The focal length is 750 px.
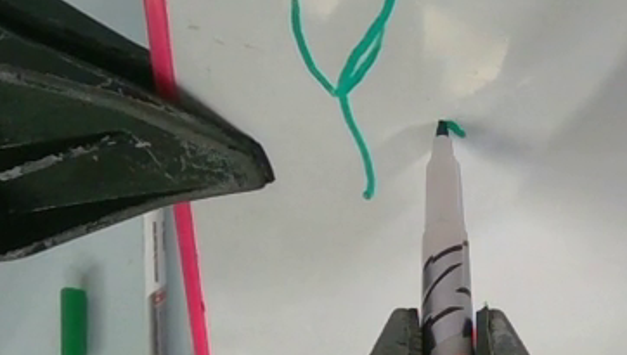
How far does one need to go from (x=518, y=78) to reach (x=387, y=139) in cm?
4.1

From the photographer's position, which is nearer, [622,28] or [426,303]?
[426,303]

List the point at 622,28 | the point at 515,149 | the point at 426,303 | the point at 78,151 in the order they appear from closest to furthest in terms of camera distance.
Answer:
1. the point at 426,303
2. the point at 622,28
3. the point at 515,149
4. the point at 78,151

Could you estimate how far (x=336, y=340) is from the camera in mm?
254

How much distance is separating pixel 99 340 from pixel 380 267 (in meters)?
0.227

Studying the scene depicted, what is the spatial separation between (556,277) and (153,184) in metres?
0.118

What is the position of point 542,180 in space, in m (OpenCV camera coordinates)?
(0.061, 0.001, 0.192)

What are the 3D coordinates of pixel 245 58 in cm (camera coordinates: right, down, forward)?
(-1.7, -3.1, 20.8)

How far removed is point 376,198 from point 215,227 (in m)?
0.057

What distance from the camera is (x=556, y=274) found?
7.98 inches

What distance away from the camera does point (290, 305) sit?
254 millimetres

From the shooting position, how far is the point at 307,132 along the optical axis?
215mm

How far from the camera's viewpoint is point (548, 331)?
21.2cm

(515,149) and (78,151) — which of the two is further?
(78,151)

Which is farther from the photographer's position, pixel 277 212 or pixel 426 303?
pixel 277 212

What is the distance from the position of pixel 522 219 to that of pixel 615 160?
0.031 m

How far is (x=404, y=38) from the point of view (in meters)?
0.190

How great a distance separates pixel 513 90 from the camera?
18.4 centimetres

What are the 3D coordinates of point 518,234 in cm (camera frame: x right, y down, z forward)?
(5.8, 1.6, 20.2)

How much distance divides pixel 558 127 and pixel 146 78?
11.4 centimetres

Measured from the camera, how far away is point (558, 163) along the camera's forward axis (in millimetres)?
188

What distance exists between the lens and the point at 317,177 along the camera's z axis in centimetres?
22.2

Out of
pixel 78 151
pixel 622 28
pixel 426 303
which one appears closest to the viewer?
pixel 426 303
